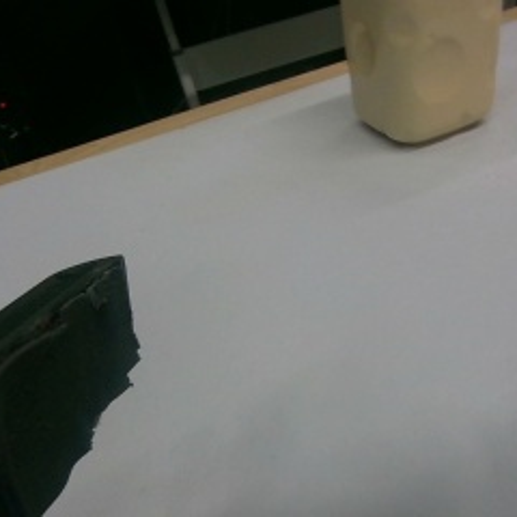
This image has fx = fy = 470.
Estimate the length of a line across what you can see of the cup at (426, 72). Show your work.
Actual span ≈ 9.6 cm
Edge pixels: (350, 72), (494, 72)
Span in the image = 494 - 350 = 144 px
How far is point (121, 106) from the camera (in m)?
1.614
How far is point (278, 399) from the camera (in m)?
0.184
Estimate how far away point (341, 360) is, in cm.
19.4
